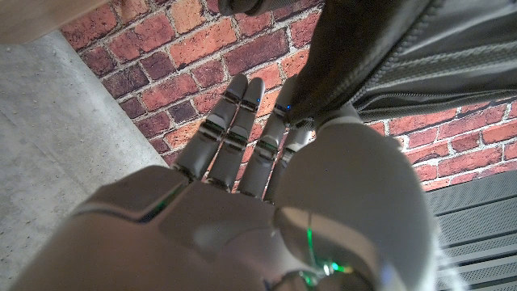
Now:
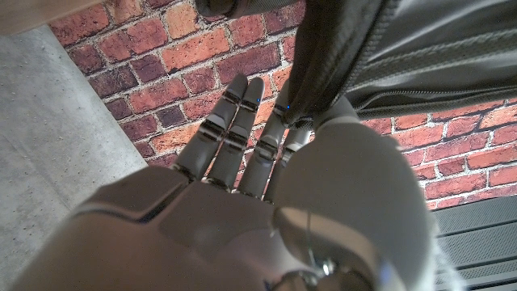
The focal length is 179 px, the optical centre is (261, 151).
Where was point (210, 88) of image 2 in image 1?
[219, 81]
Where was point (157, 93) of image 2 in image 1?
[167, 90]
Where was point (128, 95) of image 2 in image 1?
[140, 94]
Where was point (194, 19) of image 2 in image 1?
[199, 12]
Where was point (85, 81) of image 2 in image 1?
[97, 83]
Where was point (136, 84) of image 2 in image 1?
[147, 82]
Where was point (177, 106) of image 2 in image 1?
[188, 101]
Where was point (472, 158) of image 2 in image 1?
[488, 132]
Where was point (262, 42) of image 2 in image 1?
[270, 29]
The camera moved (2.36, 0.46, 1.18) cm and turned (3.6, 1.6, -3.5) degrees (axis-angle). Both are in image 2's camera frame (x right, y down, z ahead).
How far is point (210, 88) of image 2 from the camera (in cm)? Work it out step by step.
Same point in image 1: (219, 81)
Lens distortion: small
With the camera's turn undone = (219, 81) rotated by (-3.6, -1.6, 3.5) degrees = (219, 91)
Shift in x = 219 - 210 = 9 px, too small to triangulate
Depth ≈ 54.7 cm
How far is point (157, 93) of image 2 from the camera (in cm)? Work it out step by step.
Same point in image 1: (167, 90)
Lens distortion: small
With the camera's turn undone = (167, 90) rotated by (-3.6, -1.6, 3.5) degrees = (166, 96)
Shift in x = 166 - 157 = 9 px, too small to triangulate
Depth ≈ 55.6 cm
